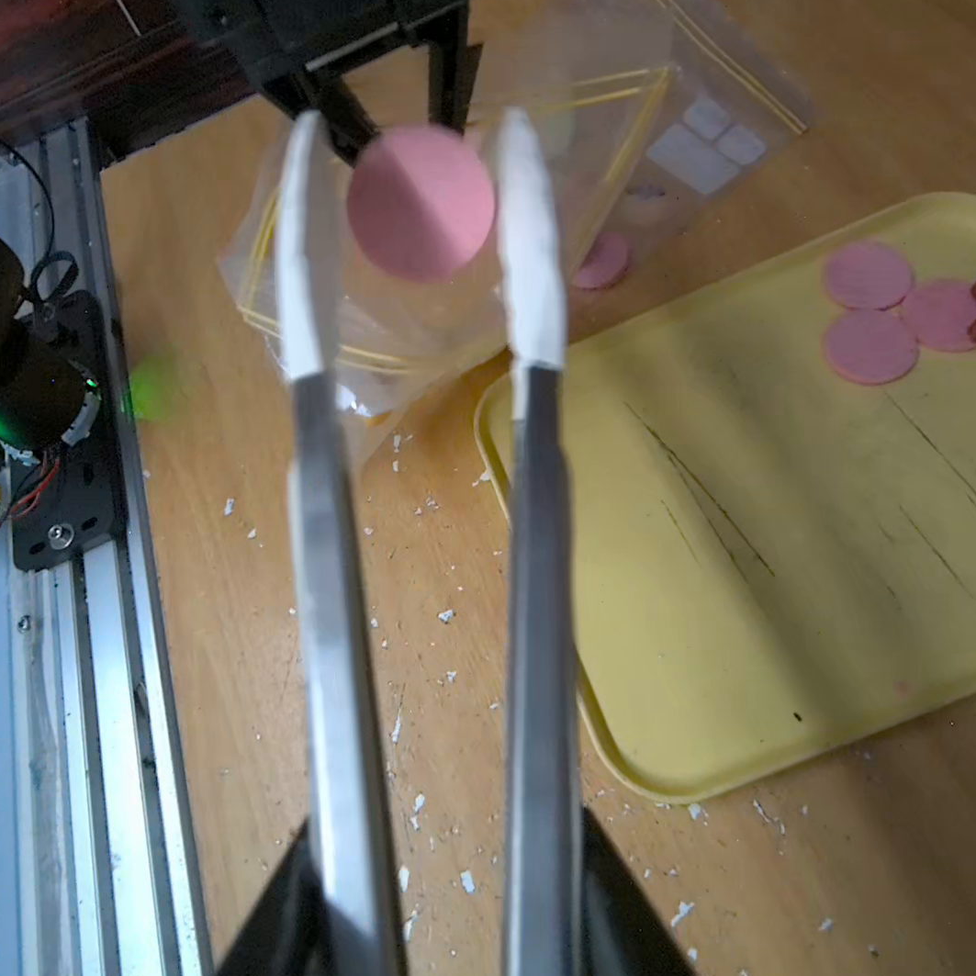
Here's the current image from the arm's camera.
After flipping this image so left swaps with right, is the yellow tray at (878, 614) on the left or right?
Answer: left
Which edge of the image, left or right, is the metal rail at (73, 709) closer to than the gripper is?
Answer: left
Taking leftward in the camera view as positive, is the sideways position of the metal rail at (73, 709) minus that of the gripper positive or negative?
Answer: positive
